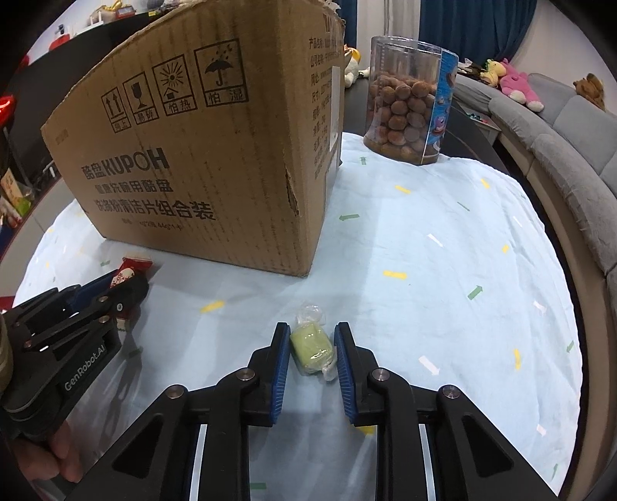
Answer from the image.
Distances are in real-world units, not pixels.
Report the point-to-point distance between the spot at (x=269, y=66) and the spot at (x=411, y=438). 113mm
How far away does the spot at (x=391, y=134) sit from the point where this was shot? 216mm
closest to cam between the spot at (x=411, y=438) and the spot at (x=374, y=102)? the spot at (x=411, y=438)
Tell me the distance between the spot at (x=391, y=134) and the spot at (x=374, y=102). 42mm
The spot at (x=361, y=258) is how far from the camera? 158mm
